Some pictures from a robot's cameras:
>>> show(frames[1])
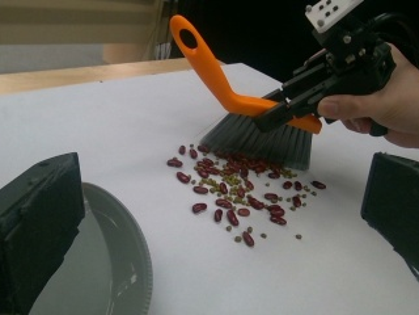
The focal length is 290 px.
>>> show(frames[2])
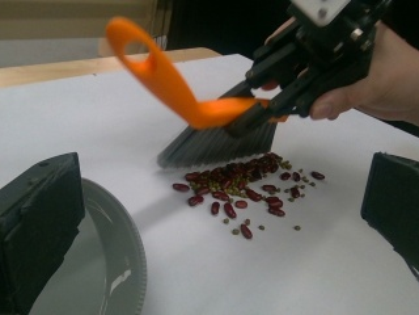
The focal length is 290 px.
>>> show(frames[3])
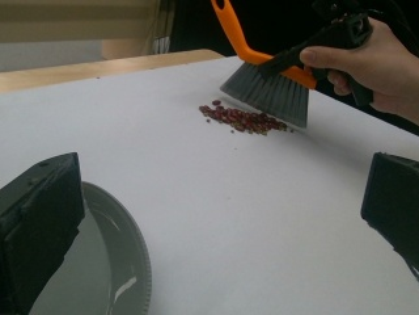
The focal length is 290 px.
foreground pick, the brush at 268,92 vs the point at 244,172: the point at 244,172
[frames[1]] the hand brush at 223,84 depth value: 300mm
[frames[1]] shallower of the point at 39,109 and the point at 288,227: the point at 288,227
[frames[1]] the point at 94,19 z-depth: 1491mm
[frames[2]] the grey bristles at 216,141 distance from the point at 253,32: 987mm
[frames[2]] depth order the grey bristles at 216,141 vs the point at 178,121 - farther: the point at 178,121
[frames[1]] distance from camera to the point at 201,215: 264mm
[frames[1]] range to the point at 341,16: 244mm
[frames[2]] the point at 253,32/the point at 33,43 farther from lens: the point at 33,43
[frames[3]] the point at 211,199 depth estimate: 275mm
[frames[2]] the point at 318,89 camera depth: 230mm
